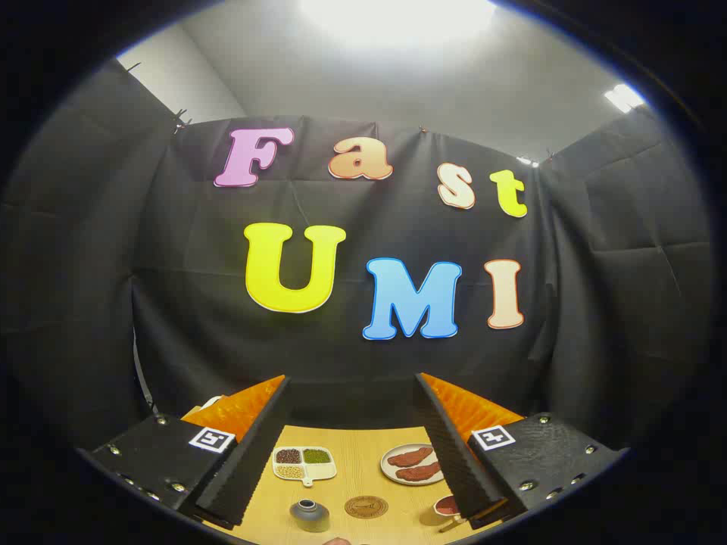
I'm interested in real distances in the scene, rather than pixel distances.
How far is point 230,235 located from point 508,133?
76.18 inches

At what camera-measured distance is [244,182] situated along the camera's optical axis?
73.5 centimetres

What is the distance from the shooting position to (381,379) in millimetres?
714

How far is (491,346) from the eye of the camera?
79.4 centimetres

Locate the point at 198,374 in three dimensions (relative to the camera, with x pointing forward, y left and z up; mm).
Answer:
(616, 538, -379)

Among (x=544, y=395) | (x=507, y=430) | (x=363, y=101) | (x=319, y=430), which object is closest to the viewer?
(x=507, y=430)

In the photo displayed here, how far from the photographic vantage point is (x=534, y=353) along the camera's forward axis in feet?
2.697

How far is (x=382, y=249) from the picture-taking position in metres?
0.780

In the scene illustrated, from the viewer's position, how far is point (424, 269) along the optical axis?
0.796 metres

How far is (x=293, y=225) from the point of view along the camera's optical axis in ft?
2.423

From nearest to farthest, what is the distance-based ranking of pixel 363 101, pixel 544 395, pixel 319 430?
pixel 319 430 < pixel 544 395 < pixel 363 101

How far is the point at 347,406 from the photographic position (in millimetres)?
684

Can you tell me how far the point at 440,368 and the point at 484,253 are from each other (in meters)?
0.503

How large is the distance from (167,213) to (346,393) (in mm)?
942

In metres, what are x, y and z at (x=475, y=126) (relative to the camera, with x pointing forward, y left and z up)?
(1.379, -0.837, 1.235)

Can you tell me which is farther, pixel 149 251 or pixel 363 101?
pixel 363 101

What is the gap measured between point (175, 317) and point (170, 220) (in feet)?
1.271

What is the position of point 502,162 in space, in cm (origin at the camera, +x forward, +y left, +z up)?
(98.9, -70.3, 64.1)

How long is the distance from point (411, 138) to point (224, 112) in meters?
1.466

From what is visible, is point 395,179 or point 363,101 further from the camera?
point 363,101

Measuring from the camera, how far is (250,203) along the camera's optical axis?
726mm

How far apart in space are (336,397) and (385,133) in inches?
45.16

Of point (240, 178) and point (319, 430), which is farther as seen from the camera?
point (240, 178)
